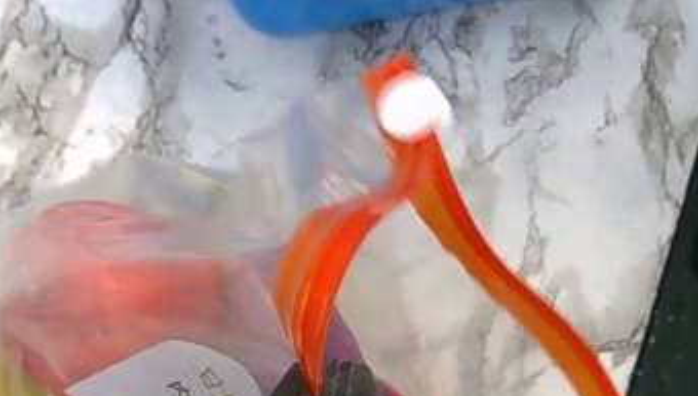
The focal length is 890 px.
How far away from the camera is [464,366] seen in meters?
0.422

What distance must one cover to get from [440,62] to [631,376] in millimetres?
194

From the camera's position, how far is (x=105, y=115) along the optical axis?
0.409m

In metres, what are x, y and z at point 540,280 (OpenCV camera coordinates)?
(0.099, 0.043, 0.453)

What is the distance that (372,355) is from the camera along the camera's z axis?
0.409m

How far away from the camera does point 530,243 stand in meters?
0.460

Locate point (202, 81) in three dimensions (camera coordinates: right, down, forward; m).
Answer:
(-0.070, -0.055, 0.432)

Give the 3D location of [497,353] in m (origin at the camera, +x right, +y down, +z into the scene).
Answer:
(0.073, 0.077, 0.430)

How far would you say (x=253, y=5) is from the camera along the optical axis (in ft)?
1.415

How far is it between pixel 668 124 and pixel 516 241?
5.37 inches

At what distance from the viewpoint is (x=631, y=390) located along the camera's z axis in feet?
1.467

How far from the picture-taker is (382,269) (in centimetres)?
42.6

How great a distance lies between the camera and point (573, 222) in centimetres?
47.4

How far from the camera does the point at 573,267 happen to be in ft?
1.520

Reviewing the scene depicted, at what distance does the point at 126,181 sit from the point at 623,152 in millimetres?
275
